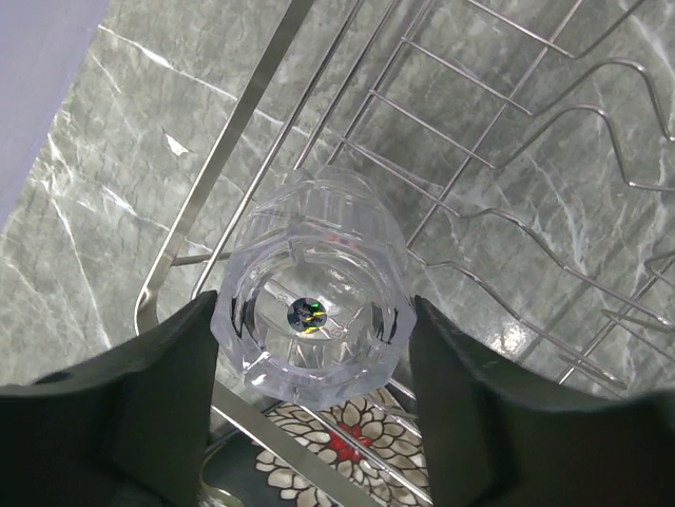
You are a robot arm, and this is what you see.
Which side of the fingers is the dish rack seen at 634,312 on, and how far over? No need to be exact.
0.18m right to line up with the dish rack seen at 634,312.
